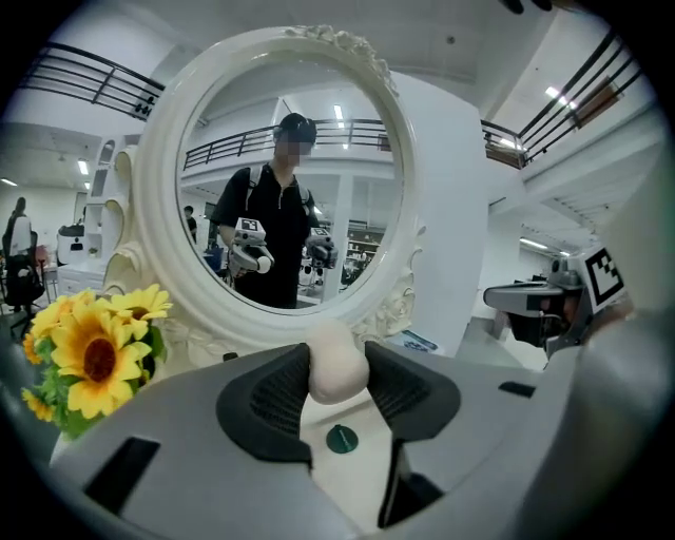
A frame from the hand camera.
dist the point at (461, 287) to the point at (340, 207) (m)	2.5
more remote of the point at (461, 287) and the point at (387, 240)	point at (461, 287)
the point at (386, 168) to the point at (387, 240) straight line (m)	2.7
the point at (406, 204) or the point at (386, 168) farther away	point at (386, 168)
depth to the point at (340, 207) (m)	2.8
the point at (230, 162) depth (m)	2.8
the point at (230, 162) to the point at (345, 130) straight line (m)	2.6
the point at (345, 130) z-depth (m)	2.5
